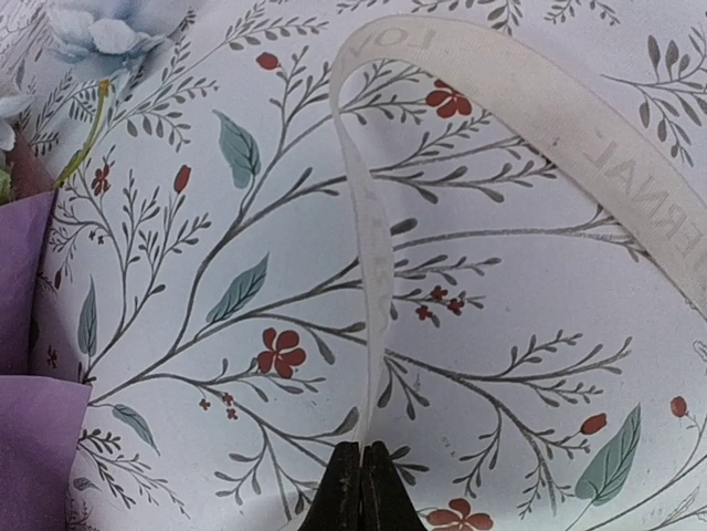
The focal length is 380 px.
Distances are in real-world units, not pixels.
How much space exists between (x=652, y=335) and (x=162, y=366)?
0.157 metres

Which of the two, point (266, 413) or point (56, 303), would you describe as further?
point (56, 303)

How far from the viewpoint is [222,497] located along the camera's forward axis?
10.9 cm

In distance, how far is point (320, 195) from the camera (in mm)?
107

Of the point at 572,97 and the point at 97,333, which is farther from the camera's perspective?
the point at 97,333

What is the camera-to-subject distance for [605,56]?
0.294 ft

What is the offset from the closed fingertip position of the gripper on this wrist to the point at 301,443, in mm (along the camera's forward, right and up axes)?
(11, -18, -2)

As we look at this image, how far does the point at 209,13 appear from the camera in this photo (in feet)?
0.406

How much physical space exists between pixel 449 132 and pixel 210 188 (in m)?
0.077

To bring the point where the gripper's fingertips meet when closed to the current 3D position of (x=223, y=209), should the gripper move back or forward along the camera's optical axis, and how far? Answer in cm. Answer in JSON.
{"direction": "forward", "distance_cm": 2.1}

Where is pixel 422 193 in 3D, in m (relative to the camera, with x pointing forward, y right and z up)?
(0.101, 0.018, 0.019)

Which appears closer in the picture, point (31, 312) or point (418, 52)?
point (418, 52)

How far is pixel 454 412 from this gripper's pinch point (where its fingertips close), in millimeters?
28

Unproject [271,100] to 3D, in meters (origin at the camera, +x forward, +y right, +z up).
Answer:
(0.113, -0.028, 0.053)

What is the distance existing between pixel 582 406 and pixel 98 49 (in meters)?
0.199

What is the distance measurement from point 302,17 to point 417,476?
15.4 centimetres

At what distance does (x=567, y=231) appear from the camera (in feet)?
0.299

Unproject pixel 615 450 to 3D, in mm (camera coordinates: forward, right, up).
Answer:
(83, 77, -55)

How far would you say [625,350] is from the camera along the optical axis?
85 mm

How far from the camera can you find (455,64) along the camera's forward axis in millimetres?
100

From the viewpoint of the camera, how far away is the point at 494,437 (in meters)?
0.092

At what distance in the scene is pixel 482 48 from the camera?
0.098m

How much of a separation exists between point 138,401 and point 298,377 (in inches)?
2.72

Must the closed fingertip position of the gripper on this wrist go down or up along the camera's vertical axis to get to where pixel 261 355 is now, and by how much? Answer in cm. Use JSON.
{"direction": "up", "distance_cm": 2.5}

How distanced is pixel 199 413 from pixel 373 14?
0.479 ft
